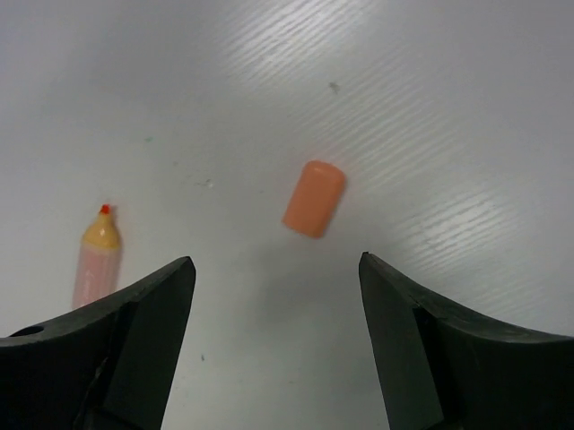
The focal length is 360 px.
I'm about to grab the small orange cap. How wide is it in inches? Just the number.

1.0

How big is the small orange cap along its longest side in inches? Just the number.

1.6

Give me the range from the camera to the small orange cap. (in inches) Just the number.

7.7

